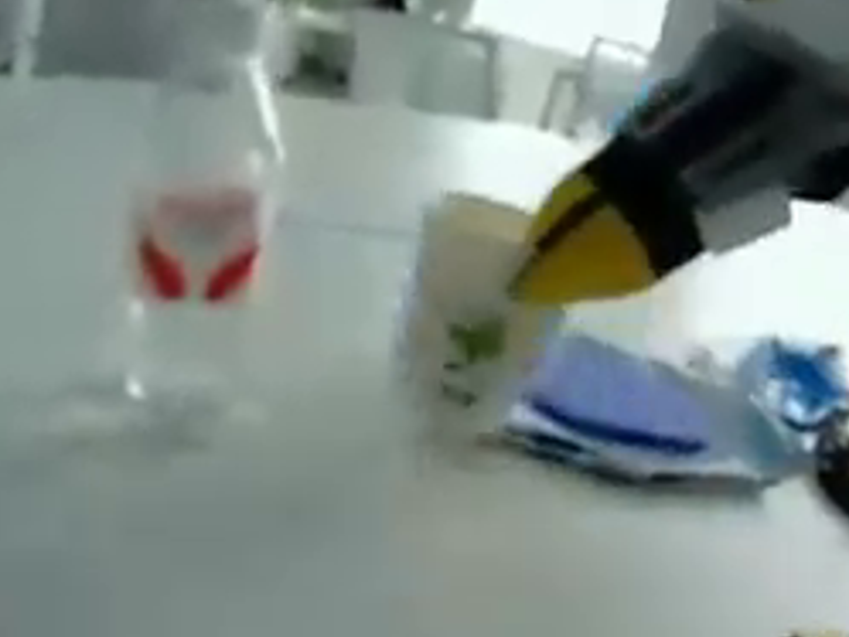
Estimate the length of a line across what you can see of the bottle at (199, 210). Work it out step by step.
True size ~ 5.1 cm
Endpoints: (135, 201), (270, 222)
Size in the image = sqrt((270 - 135)**2 + (222 - 201)**2) = 137 px
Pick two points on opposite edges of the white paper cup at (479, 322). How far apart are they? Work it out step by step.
True size ~ 9.1 cm
Endpoints: (451, 435), (508, 206)
Size in the image = sqrt((508 - 451)**2 + (435 - 206)**2) = 236 px
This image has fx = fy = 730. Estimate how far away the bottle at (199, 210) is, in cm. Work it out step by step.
Depth = focal length * true size / size in the image = 730 * 5.1 / 137 = 27.2 cm
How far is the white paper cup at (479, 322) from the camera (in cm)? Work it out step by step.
Depth = focal length * true size / size in the image = 730 * 9.1 / 236 = 28.1 cm
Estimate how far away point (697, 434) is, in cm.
36.9
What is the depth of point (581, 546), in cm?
28.7
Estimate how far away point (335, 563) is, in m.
0.254
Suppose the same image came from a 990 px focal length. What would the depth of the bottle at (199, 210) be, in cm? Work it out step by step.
Depth = focal length * true size / size in the image = 990 * 5.1 / 137 = 36.9 cm
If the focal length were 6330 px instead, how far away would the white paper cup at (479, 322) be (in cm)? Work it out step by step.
Depth = focal length * true size / size in the image = 6330 * 9.1 / 236 = 244.1 cm
